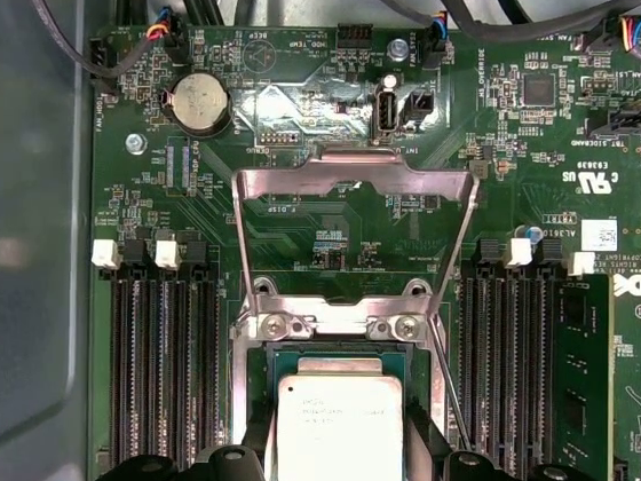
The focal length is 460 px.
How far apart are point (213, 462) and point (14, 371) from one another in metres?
0.07

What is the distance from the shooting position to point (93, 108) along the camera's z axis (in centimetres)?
16.5

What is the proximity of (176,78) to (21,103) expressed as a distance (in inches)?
2.02

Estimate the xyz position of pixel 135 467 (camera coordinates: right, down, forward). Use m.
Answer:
(-0.040, 0.049, 0.094)

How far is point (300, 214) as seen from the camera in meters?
0.16

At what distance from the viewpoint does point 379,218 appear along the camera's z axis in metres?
0.16

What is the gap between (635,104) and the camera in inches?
6.54

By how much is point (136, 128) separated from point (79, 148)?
21 mm

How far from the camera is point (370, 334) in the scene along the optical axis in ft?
0.51

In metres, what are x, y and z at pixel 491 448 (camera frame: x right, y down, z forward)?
(0.061, 0.074, 0.157)

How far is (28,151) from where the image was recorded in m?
0.13

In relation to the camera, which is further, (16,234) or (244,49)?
(244,49)

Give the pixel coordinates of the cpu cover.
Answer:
[355, 171]

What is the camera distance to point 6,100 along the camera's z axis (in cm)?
12.1

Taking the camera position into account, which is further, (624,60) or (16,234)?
(624,60)

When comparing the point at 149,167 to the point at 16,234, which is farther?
the point at 149,167

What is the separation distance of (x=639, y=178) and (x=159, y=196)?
0.573 ft

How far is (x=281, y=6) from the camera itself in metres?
0.18
